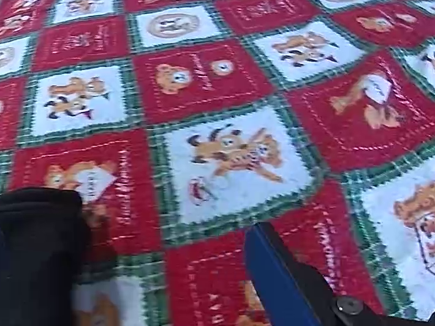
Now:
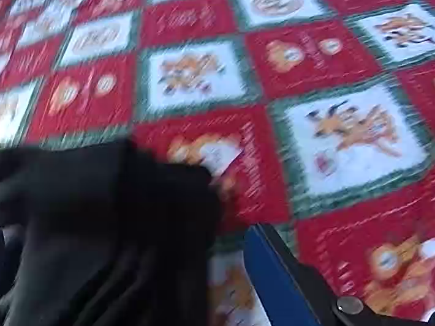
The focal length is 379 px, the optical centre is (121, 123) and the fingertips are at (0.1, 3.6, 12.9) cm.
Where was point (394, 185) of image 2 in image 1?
[273, 211]
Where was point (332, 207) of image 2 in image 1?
[205, 235]
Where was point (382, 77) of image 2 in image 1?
[272, 99]
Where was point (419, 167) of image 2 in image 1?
[302, 193]
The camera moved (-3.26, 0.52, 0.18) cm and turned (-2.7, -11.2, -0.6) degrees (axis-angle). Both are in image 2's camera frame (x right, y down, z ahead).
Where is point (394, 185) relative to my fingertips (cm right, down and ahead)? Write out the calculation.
In image 1: (273, 211)
Lens distortion: too large to triangulate
Depth by eye ≈ 15.5 cm
Right of the camera ≈ 14.0 cm
Down from the camera ≈ 3.1 cm
Offset = (right, down, depth) − fingertips = (14.0, 3.1, 15.5) − (0.1, 3.6, 12.9) = (13.9, -0.5, 2.6) cm
Between the fingers? no
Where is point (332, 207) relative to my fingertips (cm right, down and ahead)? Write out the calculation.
In image 1: (205, 235)
Lens distortion: too large to triangulate
Depth by eye ≈ 16.8 cm
Right of the camera ≈ 10.8 cm
Down from the camera ≈ 4.3 cm
Offset = (right, down, depth) − fingertips = (10.8, 4.3, 16.8) − (0.1, 3.6, 12.9) = (10.7, 0.7, 3.9) cm
Between the fingers? no
